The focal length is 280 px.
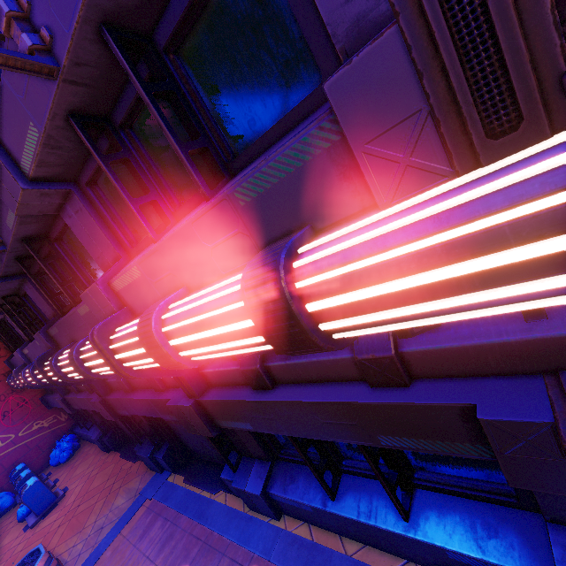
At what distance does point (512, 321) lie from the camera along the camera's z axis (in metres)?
2.12

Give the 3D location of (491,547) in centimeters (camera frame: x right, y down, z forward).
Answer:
(231, 294, 314)

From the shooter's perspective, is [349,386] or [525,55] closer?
[525,55]

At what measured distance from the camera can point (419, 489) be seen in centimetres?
390

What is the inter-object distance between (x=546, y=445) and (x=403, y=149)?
217cm

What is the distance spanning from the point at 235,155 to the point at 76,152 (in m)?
2.35

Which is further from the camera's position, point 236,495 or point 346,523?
point 236,495

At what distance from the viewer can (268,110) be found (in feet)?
8.42

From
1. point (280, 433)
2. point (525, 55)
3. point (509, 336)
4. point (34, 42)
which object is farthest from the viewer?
point (280, 433)

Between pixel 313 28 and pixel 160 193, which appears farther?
pixel 160 193

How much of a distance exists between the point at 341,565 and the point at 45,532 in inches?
415

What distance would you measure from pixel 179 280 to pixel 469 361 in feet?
9.86

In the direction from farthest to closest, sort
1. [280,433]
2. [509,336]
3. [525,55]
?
[280,433], [509,336], [525,55]

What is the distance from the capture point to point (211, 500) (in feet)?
21.9

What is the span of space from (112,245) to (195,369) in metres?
2.42

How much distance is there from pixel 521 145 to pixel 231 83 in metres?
2.43

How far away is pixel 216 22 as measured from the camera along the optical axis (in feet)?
7.93

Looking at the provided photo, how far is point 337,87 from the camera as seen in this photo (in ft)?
4.89

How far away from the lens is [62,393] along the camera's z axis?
11.3m

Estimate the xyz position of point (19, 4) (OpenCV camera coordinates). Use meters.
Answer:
(-2.23, -2.35, 2.39)

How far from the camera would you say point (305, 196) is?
2023 millimetres

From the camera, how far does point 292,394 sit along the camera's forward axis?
350cm

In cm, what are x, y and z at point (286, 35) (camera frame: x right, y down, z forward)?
(3, -193, 221)
